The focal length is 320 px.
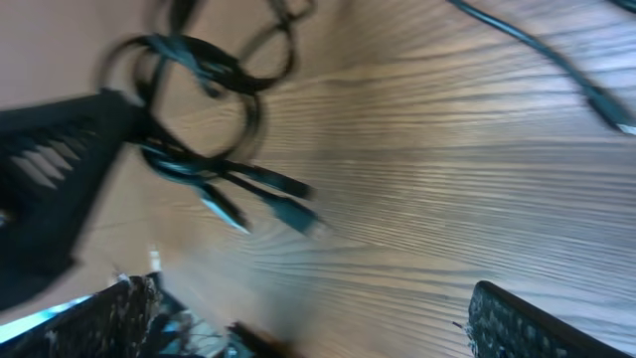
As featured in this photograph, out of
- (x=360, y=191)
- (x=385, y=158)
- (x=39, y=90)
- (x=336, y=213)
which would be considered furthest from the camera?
(x=39, y=90)

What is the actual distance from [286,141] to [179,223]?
1.389 ft

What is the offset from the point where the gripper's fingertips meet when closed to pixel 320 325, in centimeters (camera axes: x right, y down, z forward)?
(0.6, 14.5, 29.4)

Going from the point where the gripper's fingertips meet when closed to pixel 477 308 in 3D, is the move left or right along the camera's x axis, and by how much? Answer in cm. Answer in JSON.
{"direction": "right", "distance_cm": 4.7}

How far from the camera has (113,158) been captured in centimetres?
13.8

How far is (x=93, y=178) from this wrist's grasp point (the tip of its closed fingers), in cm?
10.2

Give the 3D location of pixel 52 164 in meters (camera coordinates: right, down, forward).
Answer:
(-0.103, -0.005, 0.125)

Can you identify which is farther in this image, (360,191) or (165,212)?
(165,212)

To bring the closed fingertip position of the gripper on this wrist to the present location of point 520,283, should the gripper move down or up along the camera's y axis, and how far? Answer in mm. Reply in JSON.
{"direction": "down", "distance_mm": 38}

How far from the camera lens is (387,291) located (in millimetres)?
303

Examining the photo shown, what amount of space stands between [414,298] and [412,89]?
0.178m

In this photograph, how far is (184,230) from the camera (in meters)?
0.661

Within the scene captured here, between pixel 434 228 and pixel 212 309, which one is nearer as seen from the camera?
pixel 434 228

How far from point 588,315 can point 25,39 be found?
3.212 ft

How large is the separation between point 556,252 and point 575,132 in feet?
0.243

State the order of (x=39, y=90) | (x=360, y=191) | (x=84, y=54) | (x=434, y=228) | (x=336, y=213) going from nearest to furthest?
(x=434, y=228) → (x=360, y=191) → (x=336, y=213) → (x=39, y=90) → (x=84, y=54)

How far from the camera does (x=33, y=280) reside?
12.1cm

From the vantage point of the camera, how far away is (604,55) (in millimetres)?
167

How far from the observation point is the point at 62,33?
2.324 ft

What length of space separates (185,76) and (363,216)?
1.290 ft

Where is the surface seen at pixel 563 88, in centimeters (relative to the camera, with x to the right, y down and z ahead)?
(14.1, -5.1, 18.2)

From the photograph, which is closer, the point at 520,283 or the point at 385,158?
the point at 520,283

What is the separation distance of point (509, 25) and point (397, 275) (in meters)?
0.210

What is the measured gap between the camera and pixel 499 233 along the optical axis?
221 millimetres

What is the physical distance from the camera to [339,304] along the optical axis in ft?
1.171

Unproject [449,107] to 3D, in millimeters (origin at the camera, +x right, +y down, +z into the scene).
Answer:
(96, -49, 230)

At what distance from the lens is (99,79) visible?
757 mm
